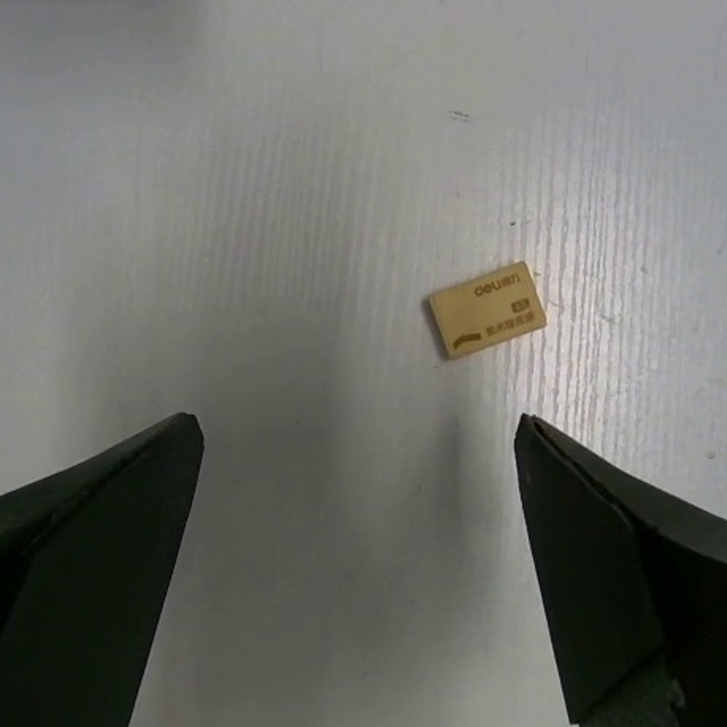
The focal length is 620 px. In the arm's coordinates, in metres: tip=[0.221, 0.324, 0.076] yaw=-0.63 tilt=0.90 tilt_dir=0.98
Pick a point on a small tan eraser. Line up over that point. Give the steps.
Small tan eraser: pixel (489, 310)
Where the gripper would land: (373, 411)
Offset right in the picture ≈ 0.036 m
Offset up in the picture ≈ 0.034 m
Picture right, in the arm's axes = (cos(yaw), sin(yaw)) = (cos(-0.63), sin(-0.63)) = (0.808, -0.589)
Picture up, in the arm's axes = (-sin(yaw), cos(yaw)) = (0.589, 0.808)
Move = offset right · picture right + offset up · picture up = 0.036 · (0.808, -0.589) + 0.034 · (0.589, 0.808) = (0.049, 0.006) m
New position = tip + move = (0.221, 0.324) + (0.049, 0.006) = (0.270, 0.330) m
Length of the move = √(0.049² + 0.006²) = 0.049 m
Lined up before moving (within 0.02 m)? 0.049 ≥ 0.02, so no
